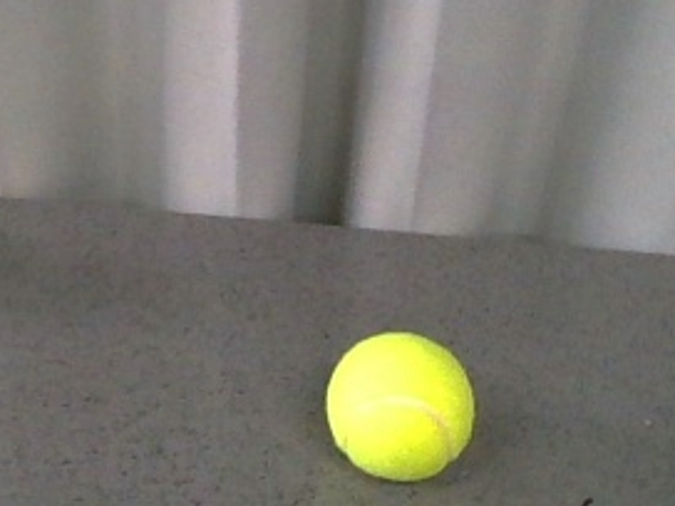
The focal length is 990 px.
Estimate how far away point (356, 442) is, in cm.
45.6
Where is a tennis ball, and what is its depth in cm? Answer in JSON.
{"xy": [403, 410], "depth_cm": 44.2}
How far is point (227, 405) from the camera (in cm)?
51.1
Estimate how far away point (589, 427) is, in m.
0.50
